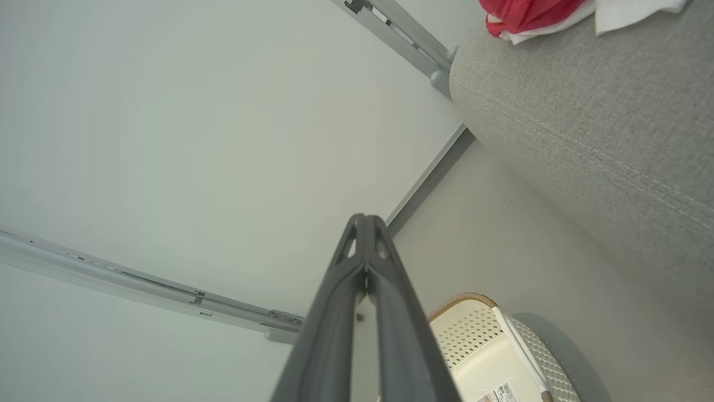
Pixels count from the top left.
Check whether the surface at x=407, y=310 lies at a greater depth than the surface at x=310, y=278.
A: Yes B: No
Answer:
B
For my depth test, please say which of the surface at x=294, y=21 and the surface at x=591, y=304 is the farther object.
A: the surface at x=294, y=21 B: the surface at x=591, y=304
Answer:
A
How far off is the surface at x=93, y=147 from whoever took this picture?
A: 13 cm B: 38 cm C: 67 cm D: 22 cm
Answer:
C
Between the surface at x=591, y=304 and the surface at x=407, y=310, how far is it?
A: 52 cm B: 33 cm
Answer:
A
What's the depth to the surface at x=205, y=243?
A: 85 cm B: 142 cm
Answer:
A
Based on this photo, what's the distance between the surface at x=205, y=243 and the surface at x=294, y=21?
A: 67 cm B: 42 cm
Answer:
A
